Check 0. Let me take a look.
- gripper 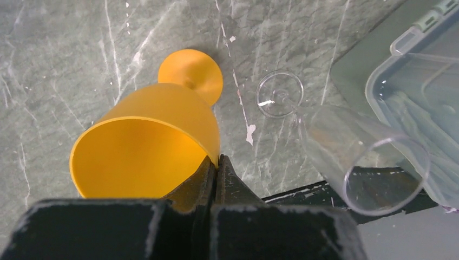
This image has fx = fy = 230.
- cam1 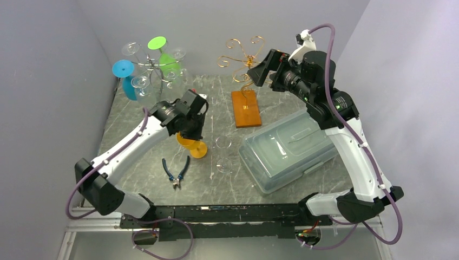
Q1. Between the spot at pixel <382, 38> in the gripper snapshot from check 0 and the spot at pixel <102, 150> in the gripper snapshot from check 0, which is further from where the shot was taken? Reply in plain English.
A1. Probably the spot at pixel <382, 38> in the gripper snapshot from check 0.

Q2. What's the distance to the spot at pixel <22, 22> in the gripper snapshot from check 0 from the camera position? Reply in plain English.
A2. Its depth is about 10.3 in.

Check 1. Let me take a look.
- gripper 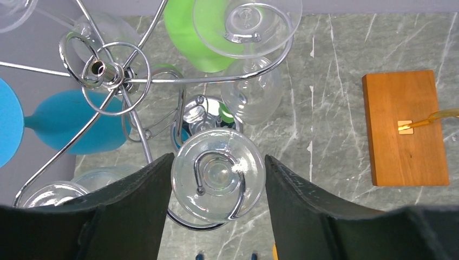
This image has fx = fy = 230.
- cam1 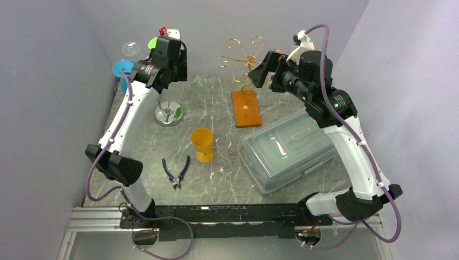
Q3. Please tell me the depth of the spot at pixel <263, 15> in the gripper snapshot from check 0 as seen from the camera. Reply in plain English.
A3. The depth is 11.3 in.

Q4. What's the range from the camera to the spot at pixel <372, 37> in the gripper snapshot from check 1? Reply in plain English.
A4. About 18.7 in.

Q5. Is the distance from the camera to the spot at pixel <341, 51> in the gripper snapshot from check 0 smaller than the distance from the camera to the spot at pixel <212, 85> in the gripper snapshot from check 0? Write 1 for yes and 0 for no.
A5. 0

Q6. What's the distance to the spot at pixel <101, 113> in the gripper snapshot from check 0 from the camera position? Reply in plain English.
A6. 12.2 in from the camera.

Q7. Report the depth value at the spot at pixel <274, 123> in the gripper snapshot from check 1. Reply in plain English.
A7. Looks like 18.7 in.

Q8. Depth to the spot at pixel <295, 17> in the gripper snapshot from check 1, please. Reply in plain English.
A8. Approximately 5.5 in.

